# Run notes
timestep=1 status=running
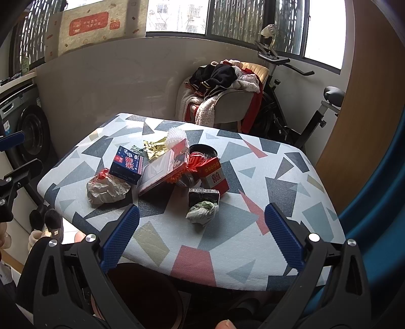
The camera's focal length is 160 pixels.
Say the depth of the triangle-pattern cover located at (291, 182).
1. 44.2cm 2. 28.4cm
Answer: 1
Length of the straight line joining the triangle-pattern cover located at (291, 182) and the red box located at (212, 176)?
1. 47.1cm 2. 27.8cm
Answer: 2
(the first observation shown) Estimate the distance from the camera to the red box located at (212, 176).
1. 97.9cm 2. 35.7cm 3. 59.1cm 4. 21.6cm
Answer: 2
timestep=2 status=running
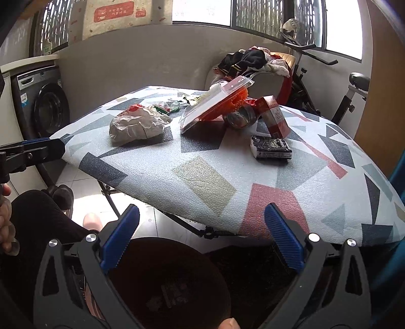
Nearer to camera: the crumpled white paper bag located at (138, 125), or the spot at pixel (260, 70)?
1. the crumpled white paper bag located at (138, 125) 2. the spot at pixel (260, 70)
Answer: 1
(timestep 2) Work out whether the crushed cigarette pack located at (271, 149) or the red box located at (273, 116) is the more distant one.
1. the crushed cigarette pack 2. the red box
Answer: 2
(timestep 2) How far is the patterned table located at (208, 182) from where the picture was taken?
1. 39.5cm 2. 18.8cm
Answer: 2
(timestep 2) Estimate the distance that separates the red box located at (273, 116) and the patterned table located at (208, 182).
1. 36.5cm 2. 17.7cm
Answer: 2
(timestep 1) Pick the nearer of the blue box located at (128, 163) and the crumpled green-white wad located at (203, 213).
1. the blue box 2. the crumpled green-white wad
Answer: 2
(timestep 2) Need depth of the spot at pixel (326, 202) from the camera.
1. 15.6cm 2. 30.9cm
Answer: 1
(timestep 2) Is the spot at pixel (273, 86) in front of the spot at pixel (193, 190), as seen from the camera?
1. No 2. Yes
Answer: 1
